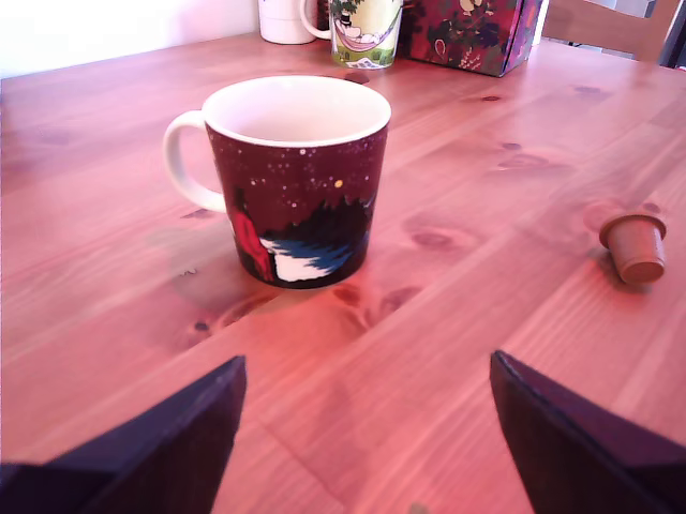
- From the camera, how far is the patterned box at (471, 31)? Report lengths in cm. Roughly is fine. Reply in plain English.
- About 50cm.
- Need depth of the wooden table at (107, 269) from the camera. Report lengths in cm. Roughly is fine. Reply in plain English.
- About 24cm from the camera.
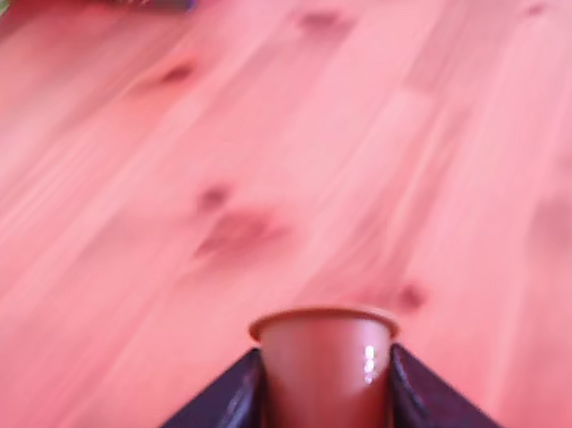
- From the camera, how far is the coffee capsule at (325, 394)? Report lengths in cm. Roughly is fine. Reply in plain English.
- About 11cm.
- Need depth of the surface at (54, 31) from the camera. Report lengths in cm. Roughly is fine. Reply in plain English.
- About 42cm from the camera.
